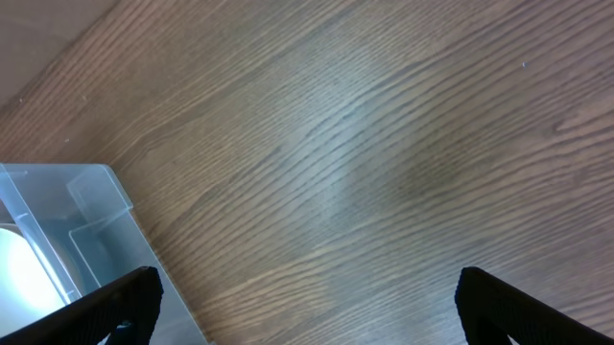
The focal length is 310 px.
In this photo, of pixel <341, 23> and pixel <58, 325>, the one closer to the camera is pixel <58, 325>.
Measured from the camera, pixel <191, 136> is 0.373 metres away.
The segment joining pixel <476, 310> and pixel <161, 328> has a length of 0.445 metres.
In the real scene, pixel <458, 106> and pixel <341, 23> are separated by 0.145 metres, point to point.
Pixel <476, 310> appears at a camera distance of 0.085 metres.
